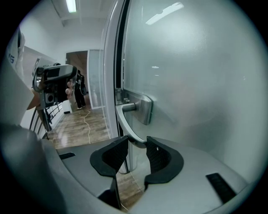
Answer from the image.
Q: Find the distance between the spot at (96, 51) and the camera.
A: I'd say 1.625 metres.
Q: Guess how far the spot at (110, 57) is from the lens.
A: It's 0.208 metres away.
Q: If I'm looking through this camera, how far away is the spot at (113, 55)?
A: Close to 0.206 metres.
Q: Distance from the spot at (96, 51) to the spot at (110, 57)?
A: roughly 2.558 metres
